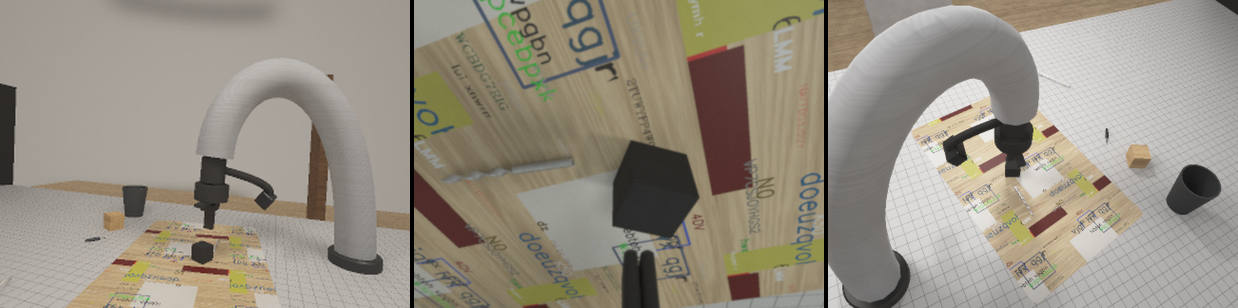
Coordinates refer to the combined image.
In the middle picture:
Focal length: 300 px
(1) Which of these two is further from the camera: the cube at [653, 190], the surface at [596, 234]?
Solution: Farther: the surface at [596, 234]
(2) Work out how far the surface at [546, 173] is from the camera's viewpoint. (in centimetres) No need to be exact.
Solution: That's 15 cm.
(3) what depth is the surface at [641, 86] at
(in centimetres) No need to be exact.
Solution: The depth is 12 cm.
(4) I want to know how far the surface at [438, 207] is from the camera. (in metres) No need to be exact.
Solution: That's 0.16 m.
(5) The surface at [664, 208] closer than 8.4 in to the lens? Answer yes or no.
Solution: yes
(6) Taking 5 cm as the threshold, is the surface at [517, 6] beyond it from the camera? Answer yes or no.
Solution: yes
